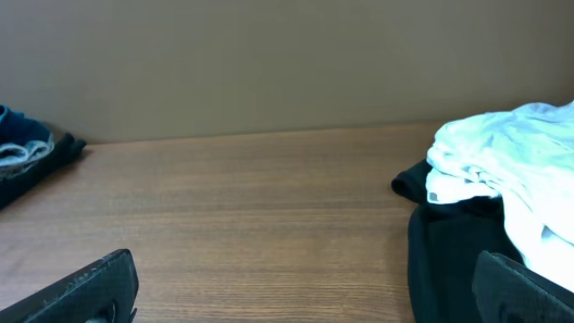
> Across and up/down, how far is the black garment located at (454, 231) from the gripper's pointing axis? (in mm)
right 133; down 145
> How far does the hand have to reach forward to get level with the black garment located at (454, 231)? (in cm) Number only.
19.5
